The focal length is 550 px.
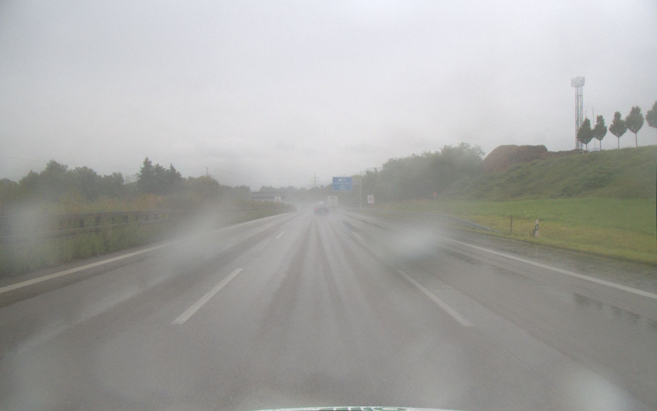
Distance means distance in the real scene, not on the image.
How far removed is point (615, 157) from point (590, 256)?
185 ft

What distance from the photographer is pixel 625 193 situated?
50.2 meters

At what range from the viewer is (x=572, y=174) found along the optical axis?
7284 centimetres

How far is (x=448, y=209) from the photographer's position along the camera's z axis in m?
61.7

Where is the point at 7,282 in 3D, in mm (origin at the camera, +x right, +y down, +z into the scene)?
(-6321, 1487, 10708)

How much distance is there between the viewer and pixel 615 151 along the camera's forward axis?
238ft

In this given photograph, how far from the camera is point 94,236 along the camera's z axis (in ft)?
51.5

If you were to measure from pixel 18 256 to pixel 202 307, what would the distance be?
19.3 ft

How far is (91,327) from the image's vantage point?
6.85 m

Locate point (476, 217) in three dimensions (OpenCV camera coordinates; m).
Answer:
(11.46, 1.20, 44.48)

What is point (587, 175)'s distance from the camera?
63295 millimetres

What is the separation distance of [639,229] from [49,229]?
77.6 ft

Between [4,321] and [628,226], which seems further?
[628,226]

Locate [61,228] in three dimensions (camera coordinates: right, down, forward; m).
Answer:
(-7.31, 0.67, 14.82)

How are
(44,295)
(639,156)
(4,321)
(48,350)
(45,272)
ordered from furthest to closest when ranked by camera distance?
(639,156) → (45,272) → (44,295) → (4,321) → (48,350)

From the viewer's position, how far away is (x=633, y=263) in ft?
51.9

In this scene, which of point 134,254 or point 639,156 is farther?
point 639,156

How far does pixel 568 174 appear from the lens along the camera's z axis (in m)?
73.8

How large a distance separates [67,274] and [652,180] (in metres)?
51.0

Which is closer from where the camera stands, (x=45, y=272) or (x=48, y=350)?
(x=48, y=350)

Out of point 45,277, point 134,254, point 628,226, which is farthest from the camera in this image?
point 628,226

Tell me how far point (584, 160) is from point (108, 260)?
7366 centimetres

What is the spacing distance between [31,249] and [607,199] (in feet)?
160
